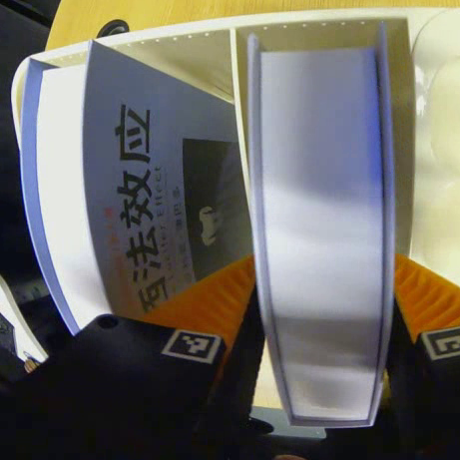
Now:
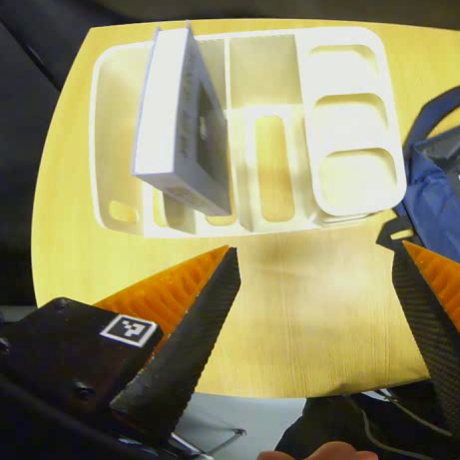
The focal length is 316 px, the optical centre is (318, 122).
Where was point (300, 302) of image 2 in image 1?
hidden
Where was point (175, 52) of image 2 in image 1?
[77, 167]
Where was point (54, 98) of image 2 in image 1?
hidden
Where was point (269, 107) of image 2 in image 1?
hidden
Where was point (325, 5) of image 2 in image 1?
out of view
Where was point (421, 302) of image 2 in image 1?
on the gripper
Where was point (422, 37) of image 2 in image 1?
out of view
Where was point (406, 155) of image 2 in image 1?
out of view
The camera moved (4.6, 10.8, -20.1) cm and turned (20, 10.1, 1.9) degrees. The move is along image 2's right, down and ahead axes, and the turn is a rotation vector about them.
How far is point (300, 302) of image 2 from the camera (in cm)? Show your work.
Match in image 1: hidden, so can't triangulate
Depth by eye ≈ 36.5 cm
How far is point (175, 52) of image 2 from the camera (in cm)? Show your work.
Match in image 1: (77, 167)
Lens distortion: too large to triangulate
Depth by eye ≈ 24.9 cm
